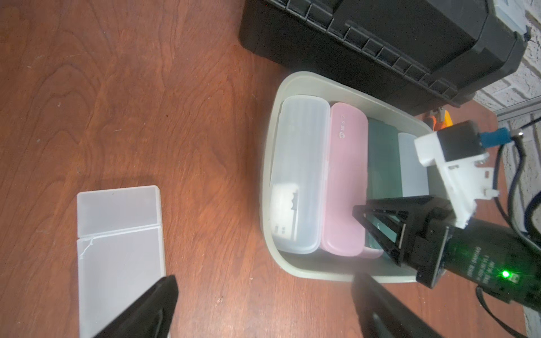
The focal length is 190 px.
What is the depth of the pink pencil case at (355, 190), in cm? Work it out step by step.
Physical span ≈ 21.8 cm
Opposite edges: (350, 256), (362, 112)
Span in the image = √((362 − 350)² + (256 − 112)²) = 144 px
Distance = focal length × physical span / span in the image = 190 × 21.8 / 144 = 28.8 cm
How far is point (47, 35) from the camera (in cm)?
21.8
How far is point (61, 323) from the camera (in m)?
0.185
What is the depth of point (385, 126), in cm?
33.3
